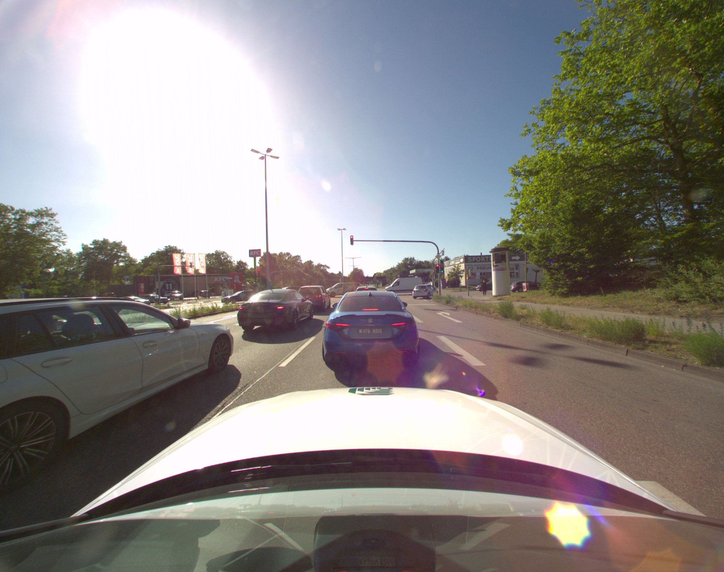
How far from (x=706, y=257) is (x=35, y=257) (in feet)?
134

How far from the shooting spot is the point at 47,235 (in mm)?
22176

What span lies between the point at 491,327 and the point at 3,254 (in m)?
33.8

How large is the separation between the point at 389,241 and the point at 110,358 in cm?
2297

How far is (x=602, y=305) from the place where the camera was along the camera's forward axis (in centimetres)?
1151

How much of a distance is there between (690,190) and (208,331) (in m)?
17.7

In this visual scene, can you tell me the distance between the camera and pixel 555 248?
14658 mm

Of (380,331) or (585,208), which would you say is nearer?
(380,331)

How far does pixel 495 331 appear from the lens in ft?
28.6

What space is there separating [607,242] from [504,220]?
13.1m

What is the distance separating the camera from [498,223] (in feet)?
83.3

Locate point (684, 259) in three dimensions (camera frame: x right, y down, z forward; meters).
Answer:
(11.44, -0.89, 9.76)

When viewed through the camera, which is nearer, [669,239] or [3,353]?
[3,353]

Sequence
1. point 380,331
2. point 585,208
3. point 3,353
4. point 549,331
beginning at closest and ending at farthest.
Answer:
point 3,353
point 380,331
point 549,331
point 585,208

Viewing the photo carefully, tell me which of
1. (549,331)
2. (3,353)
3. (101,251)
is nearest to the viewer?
(3,353)

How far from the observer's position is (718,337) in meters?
4.51

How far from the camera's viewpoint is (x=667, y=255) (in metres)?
10.4

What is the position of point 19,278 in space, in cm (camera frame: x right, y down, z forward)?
(-2492, -40, 1945)

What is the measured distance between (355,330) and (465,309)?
12424 millimetres

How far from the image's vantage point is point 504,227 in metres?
25.1

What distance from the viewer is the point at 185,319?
3921 mm

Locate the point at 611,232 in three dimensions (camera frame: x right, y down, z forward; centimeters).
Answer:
(1211, -253, 1344)
